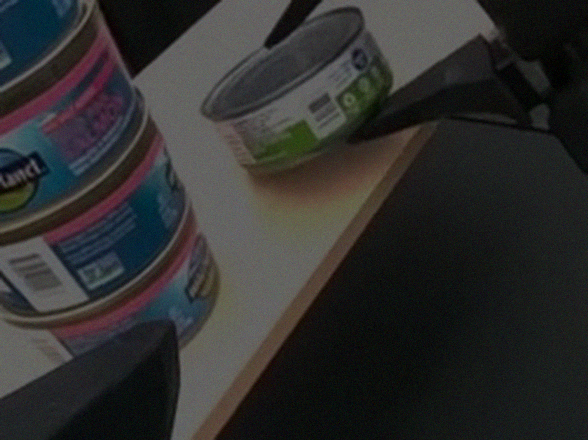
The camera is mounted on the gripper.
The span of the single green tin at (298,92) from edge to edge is 7.7 centimeters.
